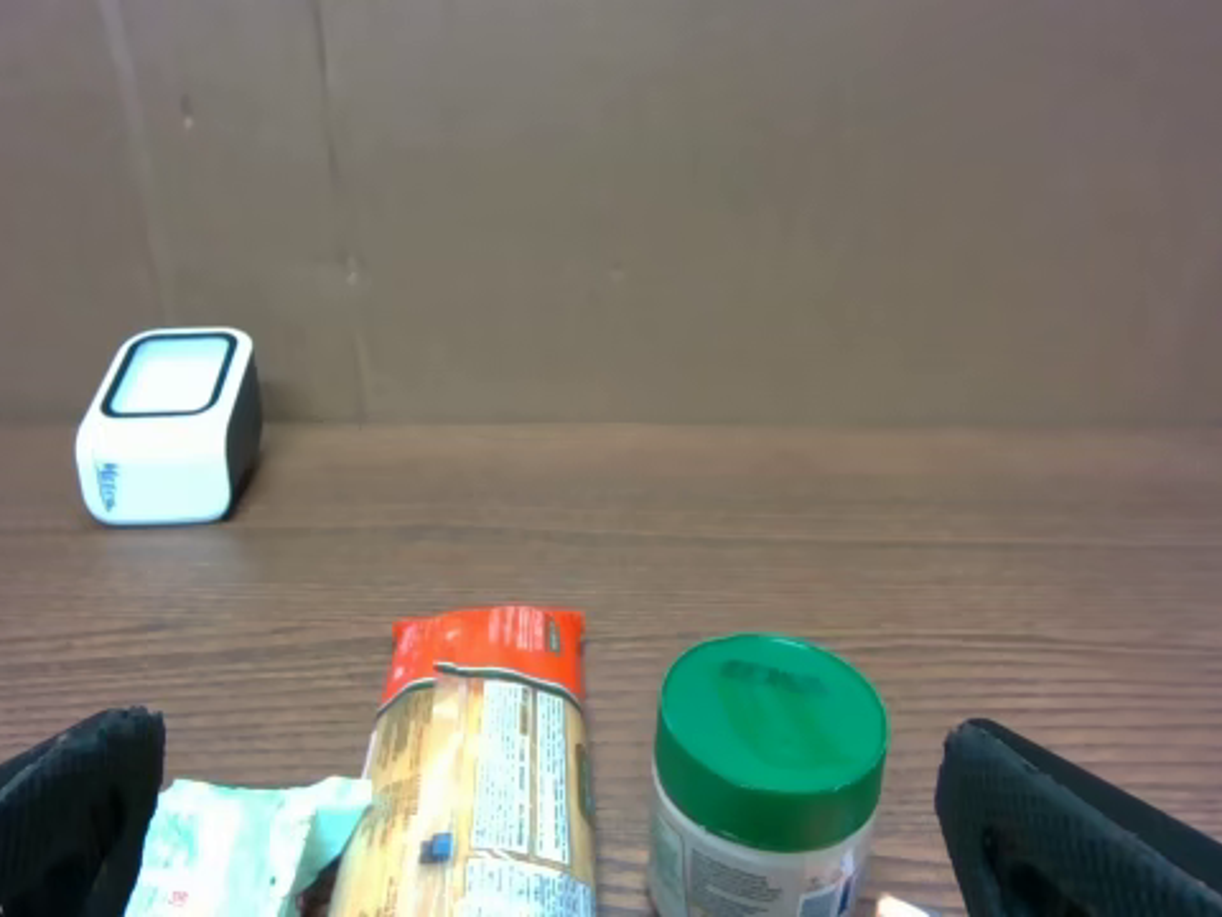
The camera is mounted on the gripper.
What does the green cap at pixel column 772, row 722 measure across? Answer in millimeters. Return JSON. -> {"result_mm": 61}
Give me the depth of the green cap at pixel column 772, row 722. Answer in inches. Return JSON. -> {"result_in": 9.2}
